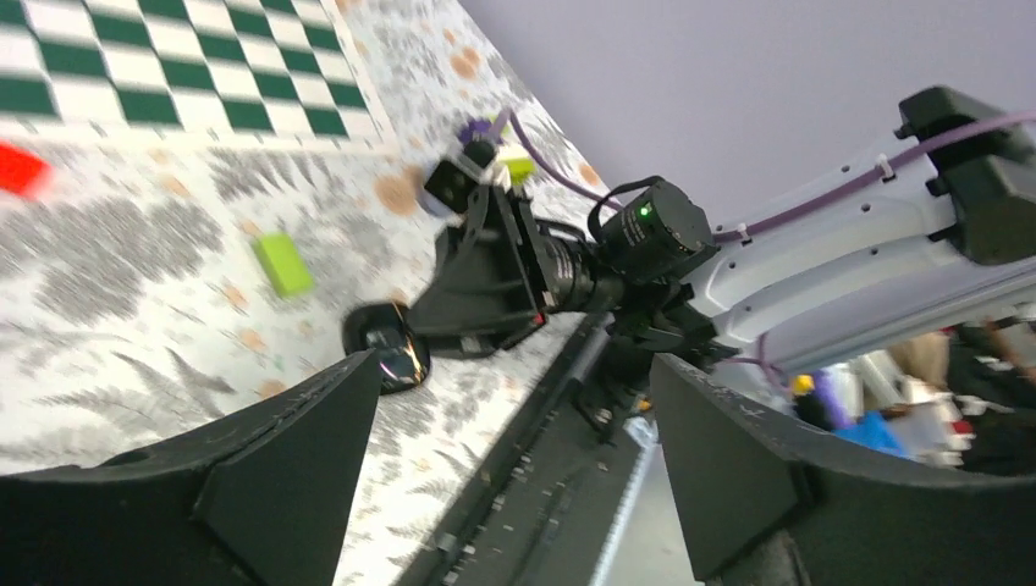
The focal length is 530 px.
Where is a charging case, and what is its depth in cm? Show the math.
Position in the image: (375, 330)
Edge pixels: (364, 306), (407, 390)
Size in the image = √((407 − 364)² + (390 − 306)²) = 94 px
True size ≈ 5.1 cm
Distance from the camera = focal length × true size / size in the image = 530 × 5.1 / 94 = 28.8 cm
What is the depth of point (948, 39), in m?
0.58
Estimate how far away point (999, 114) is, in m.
0.35
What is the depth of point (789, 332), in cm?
81.7
